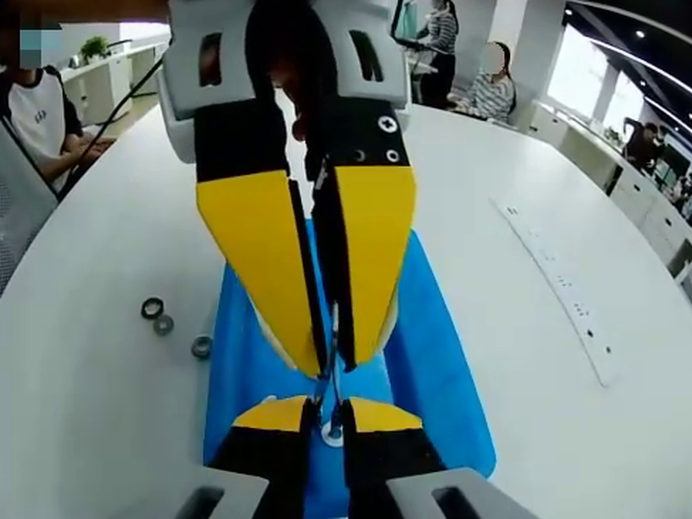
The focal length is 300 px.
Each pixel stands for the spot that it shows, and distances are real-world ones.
* **d(the spot at (384, 314), the spot at (476, 360)):** 17.0 centimeters.
* **farther of the spot at (488, 384) and the spot at (546, 83):** The spot at (546, 83).
* **depth reading for the spot at (384, 314):** 6.8 centimeters.
* **true distance the spot at (488, 384) to the spot at (478, 84):** 216.2 centimeters.
